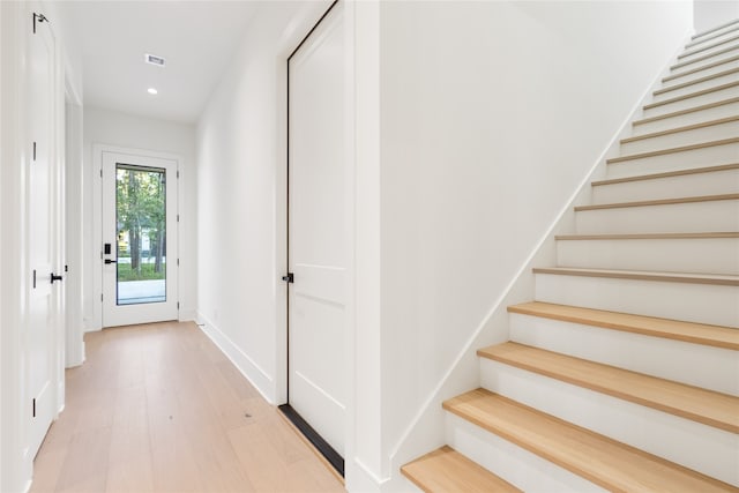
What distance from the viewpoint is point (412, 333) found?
1.44 metres

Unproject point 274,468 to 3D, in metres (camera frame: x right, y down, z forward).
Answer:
(-0.47, 1.10, 1.70)

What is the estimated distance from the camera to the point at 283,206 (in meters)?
2.35

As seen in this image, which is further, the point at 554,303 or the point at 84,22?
the point at 84,22

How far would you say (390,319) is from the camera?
1.38 metres

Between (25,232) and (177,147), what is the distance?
157 inches

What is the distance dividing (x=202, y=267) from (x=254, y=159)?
8.17ft

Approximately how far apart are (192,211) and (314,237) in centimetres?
390

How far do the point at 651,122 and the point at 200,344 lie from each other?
4669mm

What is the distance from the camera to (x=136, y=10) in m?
2.77

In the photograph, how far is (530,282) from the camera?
193 centimetres

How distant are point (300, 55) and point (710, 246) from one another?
2.43 meters

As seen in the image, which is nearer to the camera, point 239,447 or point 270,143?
point 239,447

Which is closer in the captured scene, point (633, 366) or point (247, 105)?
point (633, 366)

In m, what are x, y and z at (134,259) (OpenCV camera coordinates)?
(-3.29, 0.18, 4.79)

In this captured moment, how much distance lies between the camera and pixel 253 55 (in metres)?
2.83

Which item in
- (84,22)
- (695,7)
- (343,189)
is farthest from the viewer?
(695,7)

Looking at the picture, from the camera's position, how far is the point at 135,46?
128 inches

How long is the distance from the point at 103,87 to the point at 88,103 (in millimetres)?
681

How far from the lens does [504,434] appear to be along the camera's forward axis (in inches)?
50.1

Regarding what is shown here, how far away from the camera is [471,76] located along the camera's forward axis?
5.45ft

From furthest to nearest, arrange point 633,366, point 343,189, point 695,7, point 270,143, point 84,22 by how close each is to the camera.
point 695,7
point 84,22
point 270,143
point 343,189
point 633,366

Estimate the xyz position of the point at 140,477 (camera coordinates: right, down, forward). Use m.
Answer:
(-1.09, 1.10, 1.62)
